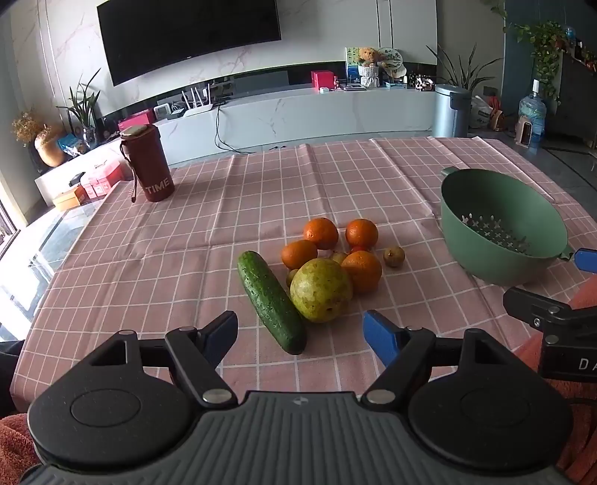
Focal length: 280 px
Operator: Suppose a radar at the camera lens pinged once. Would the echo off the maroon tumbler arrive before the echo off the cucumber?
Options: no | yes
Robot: no
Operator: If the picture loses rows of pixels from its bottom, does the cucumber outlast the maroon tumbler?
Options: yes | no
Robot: no
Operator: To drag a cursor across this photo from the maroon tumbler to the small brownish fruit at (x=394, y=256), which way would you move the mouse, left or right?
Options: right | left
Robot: right
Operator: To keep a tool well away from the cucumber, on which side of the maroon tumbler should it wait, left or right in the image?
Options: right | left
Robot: left
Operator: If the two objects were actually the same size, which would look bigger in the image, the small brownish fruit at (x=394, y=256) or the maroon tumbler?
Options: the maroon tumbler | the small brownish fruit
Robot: the small brownish fruit
